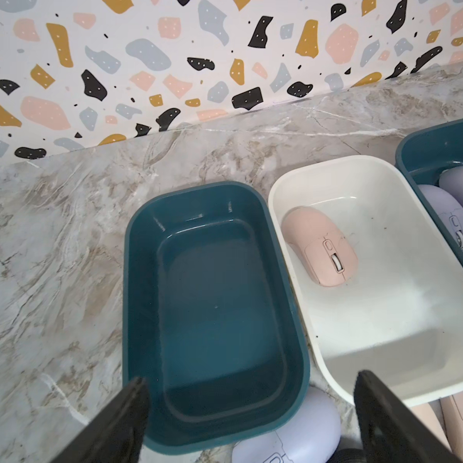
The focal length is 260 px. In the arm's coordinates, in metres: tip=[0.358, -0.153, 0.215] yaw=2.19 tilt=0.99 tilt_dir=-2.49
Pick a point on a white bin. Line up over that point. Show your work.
White bin: at (406, 323)
Going straight down, the gripper lands at: (258, 395)
Gap right in the image ≈ 0.169 m
Gap up in the image ≈ 0.065 m
Image right, in the arm's axes = (cos(yaw), sin(yaw)) = (cos(2.19), sin(2.19)) = (-0.580, 0.814)
Image up, in the arm's axes = (-sin(yaw), cos(yaw)) = (-0.814, -0.580)
Move = gap right · image right + gap up · image up = 0.169 · (-0.580, 0.814) + 0.065 · (-0.814, -0.580) = (-0.151, 0.100) m
New position = tip + move = (0.358, -0.153) + (-0.151, 0.100) = (0.207, -0.053) m
Length of the move = √((-0.151)² + 0.100²) = 0.181 m
Lined up to begin with (within 0.02 m)? 0.181 ≥ 0.02, so no
